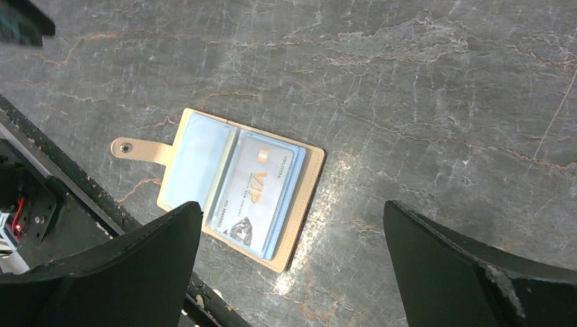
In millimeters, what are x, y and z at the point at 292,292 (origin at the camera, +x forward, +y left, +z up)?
(251, -3, -102)

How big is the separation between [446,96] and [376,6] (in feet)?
0.303

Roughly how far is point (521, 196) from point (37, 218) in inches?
20.10

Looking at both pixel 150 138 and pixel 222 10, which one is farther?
pixel 150 138

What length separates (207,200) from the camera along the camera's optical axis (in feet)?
0.961

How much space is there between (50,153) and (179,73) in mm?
245

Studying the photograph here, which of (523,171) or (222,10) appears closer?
(523,171)

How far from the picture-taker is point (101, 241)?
0.364 metres

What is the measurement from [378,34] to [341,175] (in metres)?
0.112

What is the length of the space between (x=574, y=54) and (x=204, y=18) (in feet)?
1.014

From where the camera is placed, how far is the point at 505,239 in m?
0.192

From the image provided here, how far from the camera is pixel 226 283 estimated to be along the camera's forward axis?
0.920 feet

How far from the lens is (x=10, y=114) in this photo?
1.666 feet

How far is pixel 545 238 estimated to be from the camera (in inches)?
7.22

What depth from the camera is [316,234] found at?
249mm

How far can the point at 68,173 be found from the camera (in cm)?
41.6

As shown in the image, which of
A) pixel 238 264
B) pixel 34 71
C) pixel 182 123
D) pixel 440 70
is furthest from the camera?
pixel 34 71

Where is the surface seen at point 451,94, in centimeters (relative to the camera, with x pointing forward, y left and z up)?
(21.8, -11.2, 4.7)

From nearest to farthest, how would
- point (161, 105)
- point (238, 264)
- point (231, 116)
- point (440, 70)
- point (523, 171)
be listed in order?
point (523, 171) < point (440, 70) < point (238, 264) < point (231, 116) < point (161, 105)

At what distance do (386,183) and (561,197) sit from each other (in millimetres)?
101

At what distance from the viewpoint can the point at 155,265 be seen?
100 millimetres

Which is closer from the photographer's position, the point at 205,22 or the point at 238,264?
the point at 238,264

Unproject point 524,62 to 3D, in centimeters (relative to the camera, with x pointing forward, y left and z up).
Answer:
(20.1, -15.0, 6.4)
